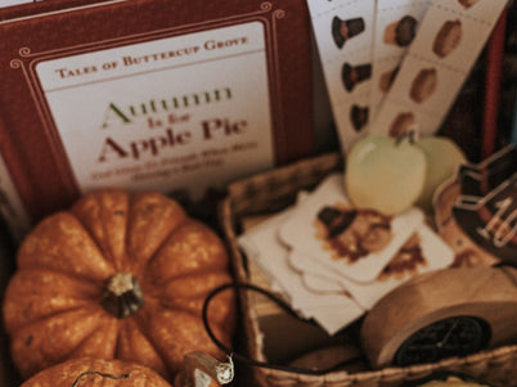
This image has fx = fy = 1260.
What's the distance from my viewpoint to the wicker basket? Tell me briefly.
The camera depth at the wicker basket is 0.582 m.
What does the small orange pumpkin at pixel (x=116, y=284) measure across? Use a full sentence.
A gripper closing on the small orange pumpkin at pixel (x=116, y=284) needs an opening of about 0.108 m.
